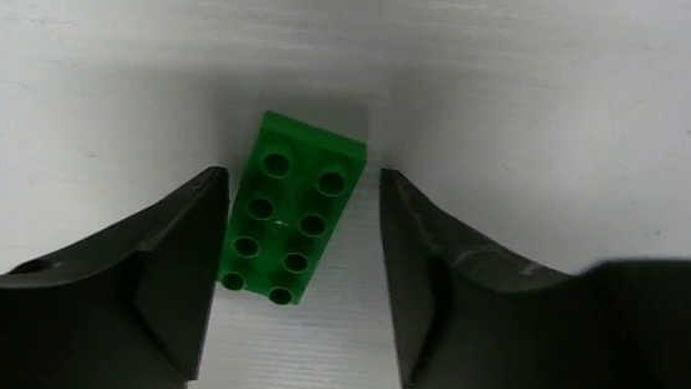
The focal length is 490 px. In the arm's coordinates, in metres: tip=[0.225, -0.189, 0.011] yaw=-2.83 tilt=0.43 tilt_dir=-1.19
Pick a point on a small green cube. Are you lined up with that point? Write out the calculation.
Small green cube: pixel (304, 169)
Where the gripper would land: (300, 179)
Error right in the picture ≈ 0.002 m
Error up in the picture ≈ 0.008 m
Picture right, in the arm's axes = (cos(yaw), sin(yaw)) = (cos(-2.83), sin(-2.83)) = (-0.952, -0.307)
Picture up, in the arm's axes = (-sin(yaw), cos(yaw)) = (0.307, -0.952)
Move = error right · picture right + error up · picture up = 0.002 · (-0.952, -0.307) + 0.008 · (0.307, -0.952) = (0.001, -0.008) m
Target = tip + move = (0.225, -0.189) + (0.001, -0.008) = (0.226, -0.197) m
Length of the move = √(0.001² + (-0.008)²) = 0.008 m
Lined up (within 0.02 m)? 0.008 < 0.02, so yes
